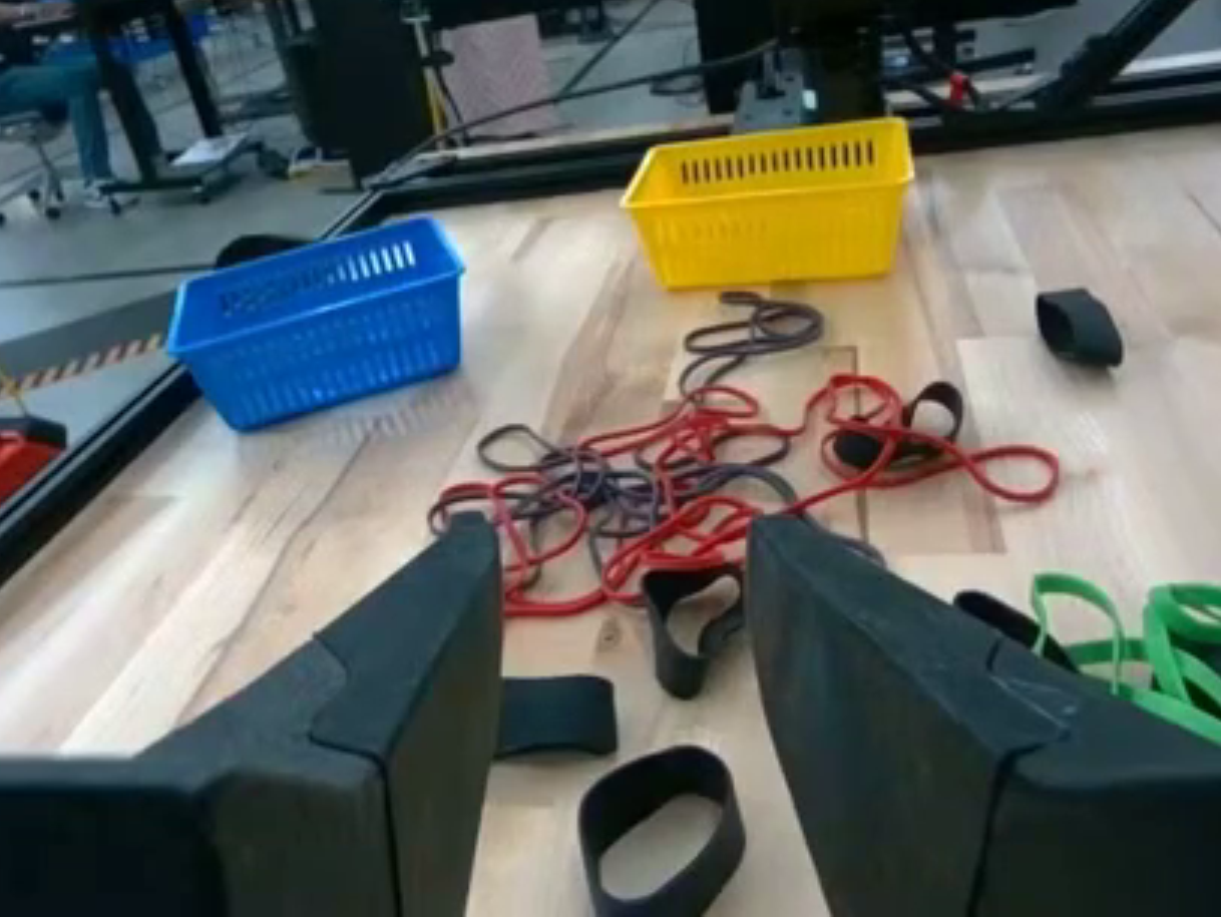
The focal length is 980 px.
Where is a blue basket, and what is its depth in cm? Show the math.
Location: (320, 326)
Edges: (188, 363), (457, 286)
Size in the image = √((457 - 188)² + (363 - 286)²) = 280 px
Actual size ≈ 13.6 cm
Depth = focal length × actual size / size in the image = 980 × 13.6 / 280 = 47.6 cm
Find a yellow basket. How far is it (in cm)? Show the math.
Location: (759, 208)
Edges: (633, 215), (903, 195)
Size in the image = √((903 - 633)² + (215 - 195)²) = 271 px
Actual size ≈ 13.8 cm
Depth = focal length × actual size / size in the image = 980 × 13.8 / 271 = 49.9 cm
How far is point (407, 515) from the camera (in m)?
0.41
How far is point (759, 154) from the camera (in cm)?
60.6
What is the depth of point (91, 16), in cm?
361.5
